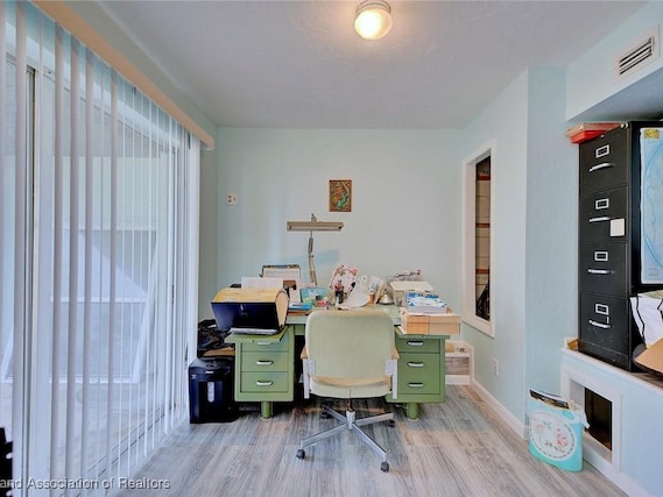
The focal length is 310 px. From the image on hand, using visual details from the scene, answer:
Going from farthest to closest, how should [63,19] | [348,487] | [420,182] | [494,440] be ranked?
1. [420,182]
2. [494,440]
3. [348,487]
4. [63,19]

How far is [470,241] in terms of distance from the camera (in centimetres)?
298

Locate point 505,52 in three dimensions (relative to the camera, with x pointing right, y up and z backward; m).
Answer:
(1.05, 1.18, -1.84)

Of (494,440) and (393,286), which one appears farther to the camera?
(393,286)

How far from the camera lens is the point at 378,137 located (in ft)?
10.0

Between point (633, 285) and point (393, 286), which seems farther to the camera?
point (393, 286)

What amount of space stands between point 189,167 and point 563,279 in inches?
106

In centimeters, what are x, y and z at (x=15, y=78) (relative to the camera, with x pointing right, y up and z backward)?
(-111, 60, -107)

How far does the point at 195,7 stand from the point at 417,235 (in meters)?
2.44

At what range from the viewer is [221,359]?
2.23 m

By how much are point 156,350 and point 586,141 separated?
3.01 m

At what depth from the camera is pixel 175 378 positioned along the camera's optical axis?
2069mm

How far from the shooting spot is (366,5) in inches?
55.9

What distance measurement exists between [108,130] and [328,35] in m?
1.23

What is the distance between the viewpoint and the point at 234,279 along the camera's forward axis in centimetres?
305

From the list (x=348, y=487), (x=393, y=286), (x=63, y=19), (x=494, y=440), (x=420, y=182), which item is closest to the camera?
(x=63, y=19)

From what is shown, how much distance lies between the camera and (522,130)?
2080mm

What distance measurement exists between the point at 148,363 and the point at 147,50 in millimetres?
1882

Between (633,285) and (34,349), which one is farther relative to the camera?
(633,285)

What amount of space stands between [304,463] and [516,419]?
146 cm

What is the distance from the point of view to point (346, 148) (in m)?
3.05

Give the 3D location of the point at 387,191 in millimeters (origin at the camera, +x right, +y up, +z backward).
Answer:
(562, 574, -3069)

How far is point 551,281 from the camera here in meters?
2.04
